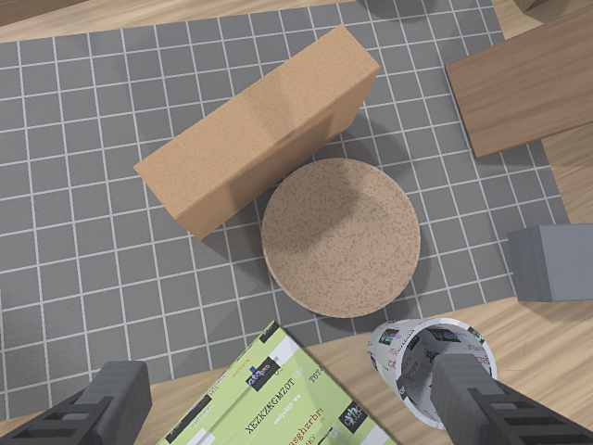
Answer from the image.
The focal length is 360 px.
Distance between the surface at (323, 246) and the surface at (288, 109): 9.1cm
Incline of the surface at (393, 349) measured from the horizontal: 85 deg
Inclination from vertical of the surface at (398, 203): 45 deg
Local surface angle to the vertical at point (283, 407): 90 deg
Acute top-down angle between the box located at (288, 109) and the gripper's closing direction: 39 deg
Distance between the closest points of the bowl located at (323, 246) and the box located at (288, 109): 0.6cm
